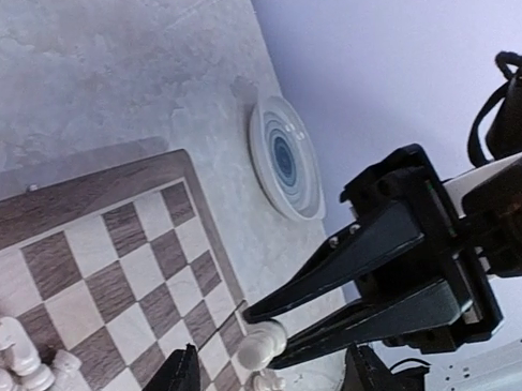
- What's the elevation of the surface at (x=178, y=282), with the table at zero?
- 1.0 inches
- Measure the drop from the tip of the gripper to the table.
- 6.3 inches
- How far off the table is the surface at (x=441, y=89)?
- 10.3 inches
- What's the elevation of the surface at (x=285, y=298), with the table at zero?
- 5.8 inches
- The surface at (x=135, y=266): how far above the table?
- 1.0 inches
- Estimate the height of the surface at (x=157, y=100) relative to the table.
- 0.0 inches
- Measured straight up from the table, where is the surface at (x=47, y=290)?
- 1.0 inches
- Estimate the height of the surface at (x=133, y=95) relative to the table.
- 0.0 inches
